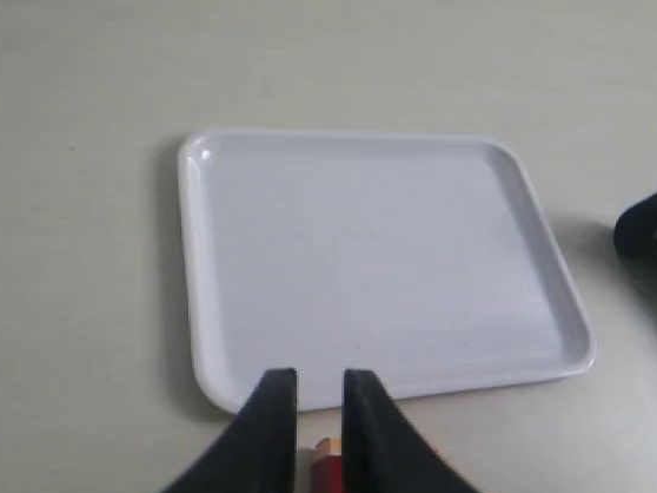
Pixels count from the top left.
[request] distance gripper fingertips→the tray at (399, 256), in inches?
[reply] About 10.8 inches straight-line.
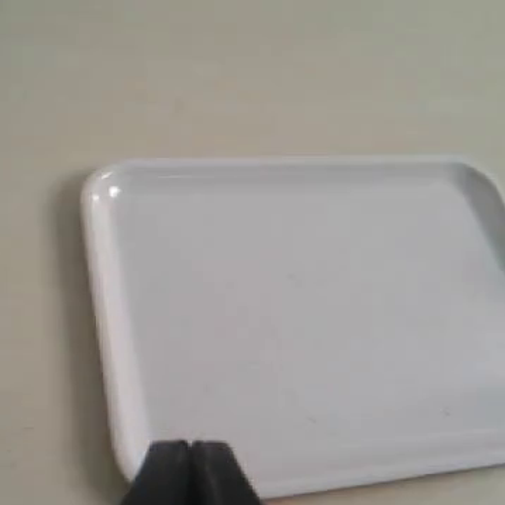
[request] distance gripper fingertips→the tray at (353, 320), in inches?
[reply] About 10.3 inches straight-line.
